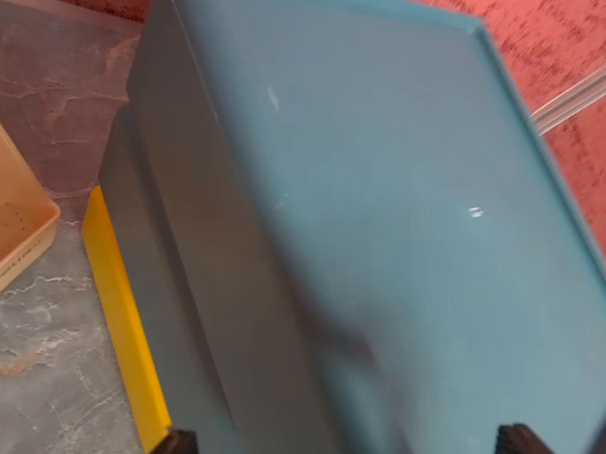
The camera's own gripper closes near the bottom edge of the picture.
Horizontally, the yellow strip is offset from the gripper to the left.
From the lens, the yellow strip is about 21 cm away.
